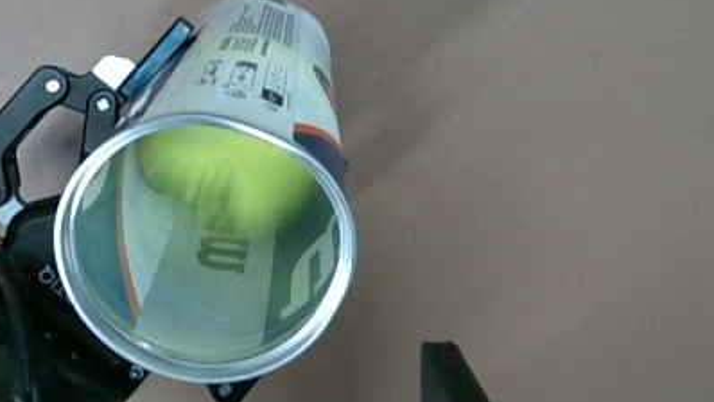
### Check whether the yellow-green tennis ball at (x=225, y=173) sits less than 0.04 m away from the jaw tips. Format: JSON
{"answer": false}

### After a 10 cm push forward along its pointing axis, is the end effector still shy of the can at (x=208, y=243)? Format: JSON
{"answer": false}

